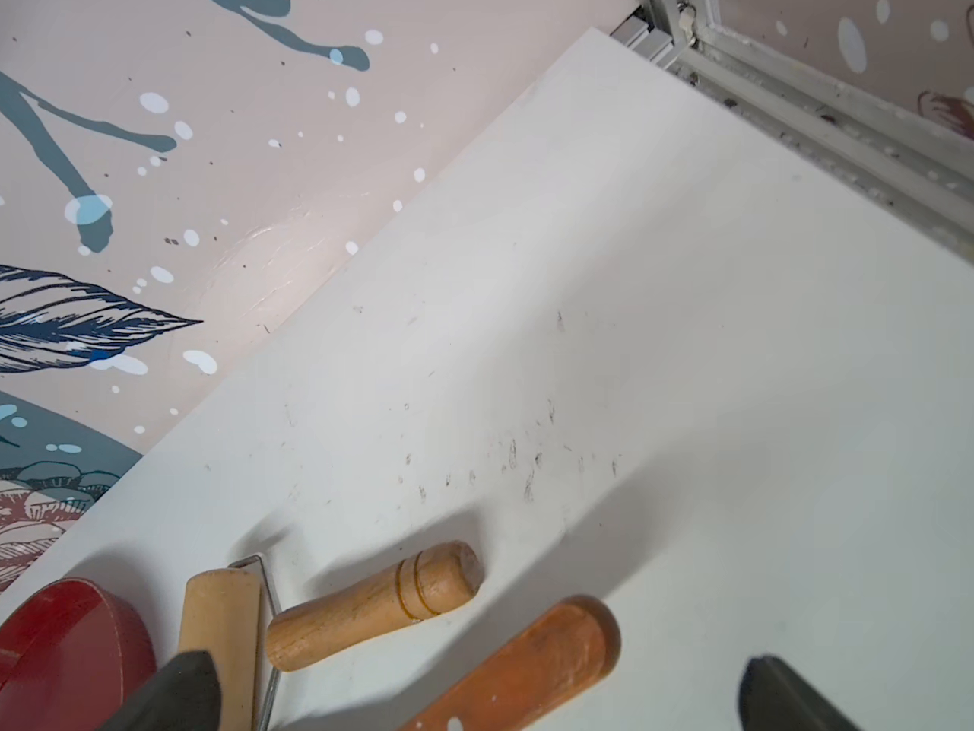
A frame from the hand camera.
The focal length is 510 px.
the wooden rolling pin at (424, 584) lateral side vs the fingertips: left
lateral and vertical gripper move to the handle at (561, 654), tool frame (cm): right by 2 / down by 6
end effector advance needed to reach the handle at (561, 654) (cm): 6
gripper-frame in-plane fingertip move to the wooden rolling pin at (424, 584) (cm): left by 4 / down by 9
